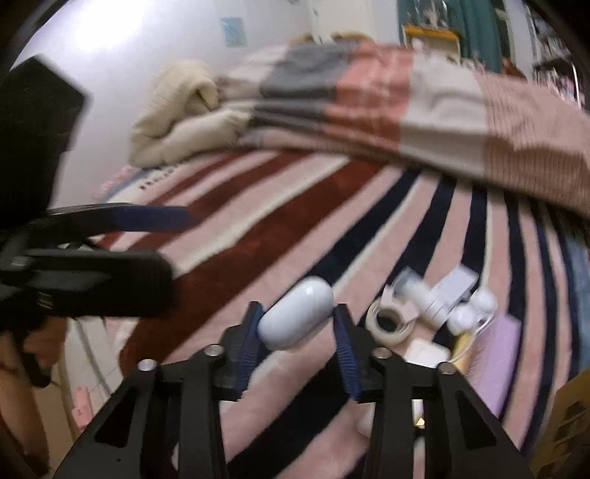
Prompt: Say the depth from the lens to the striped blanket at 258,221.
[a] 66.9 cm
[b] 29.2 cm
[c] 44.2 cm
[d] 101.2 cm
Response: b

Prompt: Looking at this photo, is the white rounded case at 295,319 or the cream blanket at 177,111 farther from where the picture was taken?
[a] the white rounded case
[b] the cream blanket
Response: b

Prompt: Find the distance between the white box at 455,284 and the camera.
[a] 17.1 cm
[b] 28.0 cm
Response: a

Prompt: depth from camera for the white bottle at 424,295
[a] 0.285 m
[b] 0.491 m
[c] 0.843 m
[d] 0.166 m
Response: d

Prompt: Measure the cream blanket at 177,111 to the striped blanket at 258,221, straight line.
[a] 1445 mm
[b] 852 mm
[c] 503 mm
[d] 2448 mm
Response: c

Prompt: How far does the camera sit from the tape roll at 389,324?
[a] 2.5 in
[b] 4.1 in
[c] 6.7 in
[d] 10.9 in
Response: c

